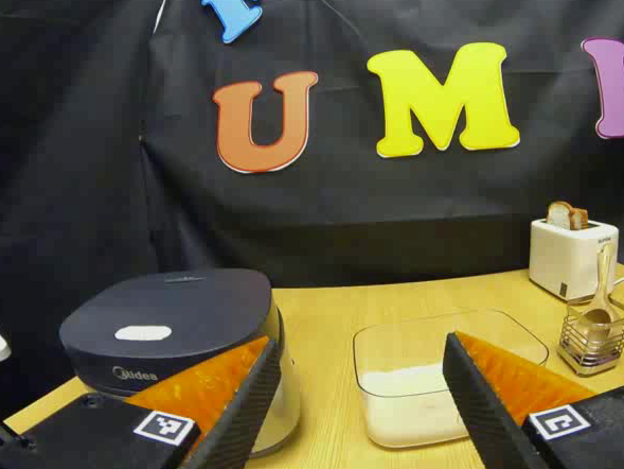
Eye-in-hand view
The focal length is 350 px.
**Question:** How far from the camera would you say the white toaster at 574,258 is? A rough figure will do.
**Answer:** 44 centimeters

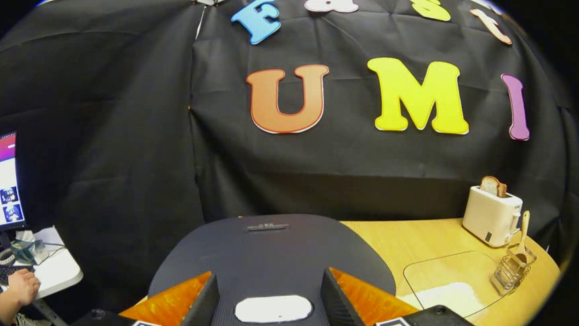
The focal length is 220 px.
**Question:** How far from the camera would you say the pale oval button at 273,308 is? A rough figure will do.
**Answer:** 11 centimeters

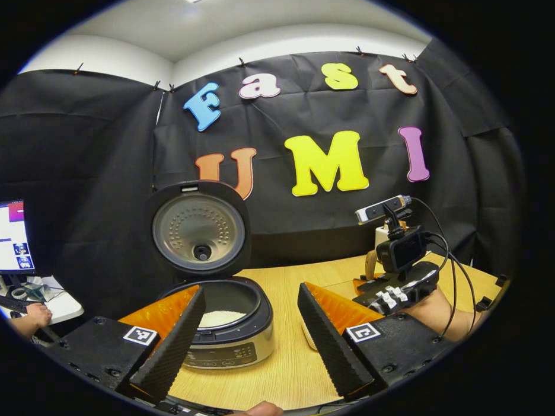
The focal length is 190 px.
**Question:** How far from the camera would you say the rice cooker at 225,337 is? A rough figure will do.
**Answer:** 18 centimeters

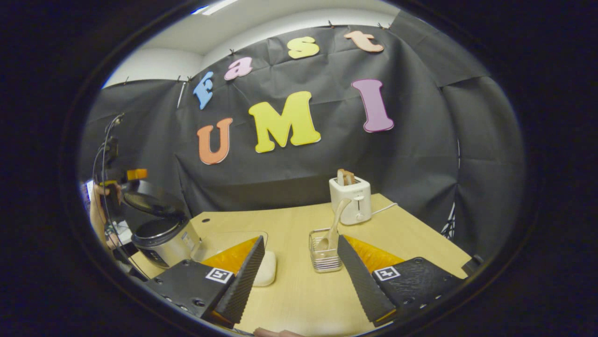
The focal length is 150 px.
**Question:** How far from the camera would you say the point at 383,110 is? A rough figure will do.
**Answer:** 55 centimeters

